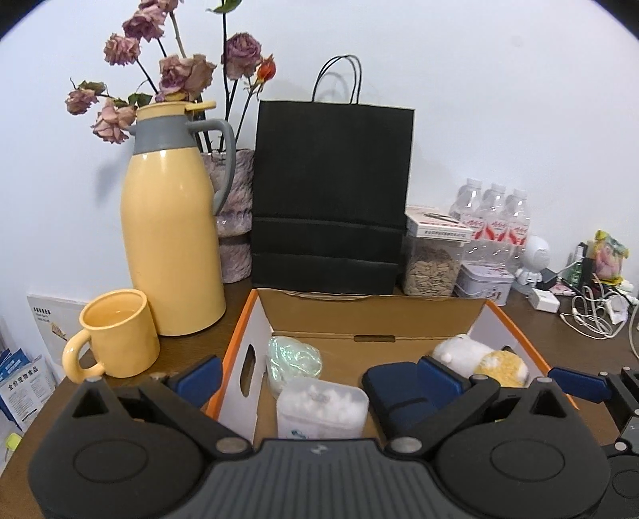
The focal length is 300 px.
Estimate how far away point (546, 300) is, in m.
0.488
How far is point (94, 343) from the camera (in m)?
0.266
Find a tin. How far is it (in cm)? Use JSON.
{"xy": [485, 282], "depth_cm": 49.0}
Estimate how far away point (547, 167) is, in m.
0.501
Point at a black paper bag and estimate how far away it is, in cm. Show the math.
Location: (332, 196)
Endpoints: (252, 192), (405, 203)
Size in the image = √((405 − 252)² + (203 − 192)²) = 153 px
True size ≈ 25.1 cm
Distance = focal length × true size ÷ size in the image = 300 × 25.1 ÷ 153 = 49.2 cm
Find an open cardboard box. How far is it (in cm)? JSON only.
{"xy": [376, 315], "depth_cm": 38.9}
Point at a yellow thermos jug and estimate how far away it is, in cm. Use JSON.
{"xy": [172, 240], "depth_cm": 33.1}
